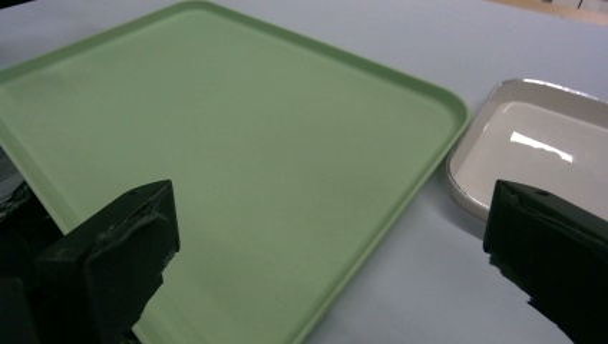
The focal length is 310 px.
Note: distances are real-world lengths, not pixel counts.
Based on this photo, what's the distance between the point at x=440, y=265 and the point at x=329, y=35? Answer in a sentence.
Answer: Going straight from the point at x=440, y=265 to the point at x=329, y=35 covers 280 mm.
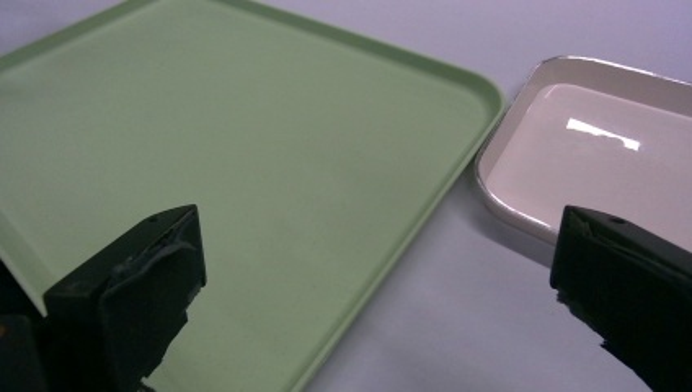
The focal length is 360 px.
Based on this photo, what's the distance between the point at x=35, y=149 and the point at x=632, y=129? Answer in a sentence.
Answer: Going straight from the point at x=35, y=149 to the point at x=632, y=129 covers 393 mm.
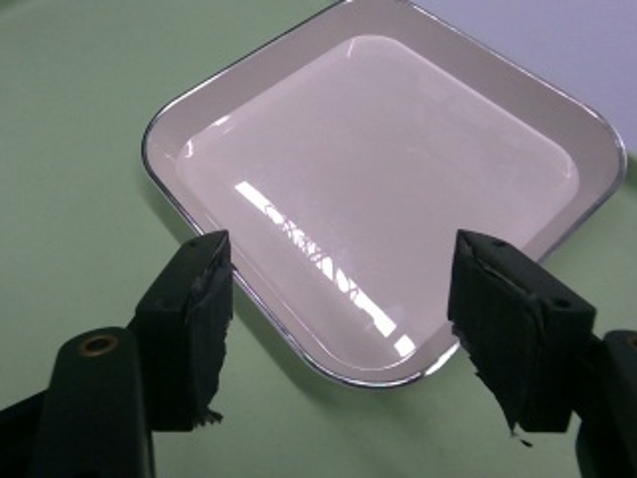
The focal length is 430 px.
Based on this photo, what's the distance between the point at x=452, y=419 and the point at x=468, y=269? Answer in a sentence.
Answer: Going straight from the point at x=452, y=419 to the point at x=468, y=269 covers 74 mm.
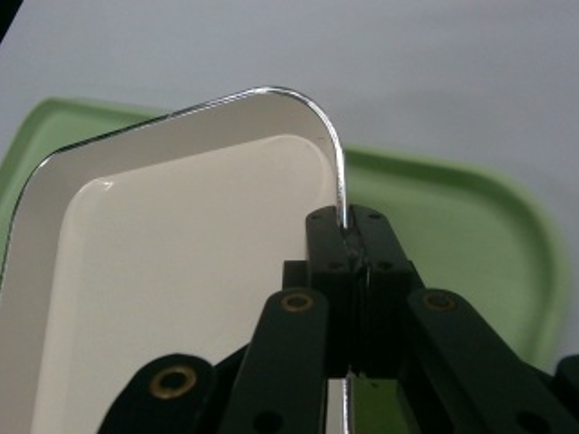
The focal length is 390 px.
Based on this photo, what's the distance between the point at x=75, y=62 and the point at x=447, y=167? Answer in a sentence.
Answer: Going straight from the point at x=75, y=62 to the point at x=447, y=167 covers 332 mm.
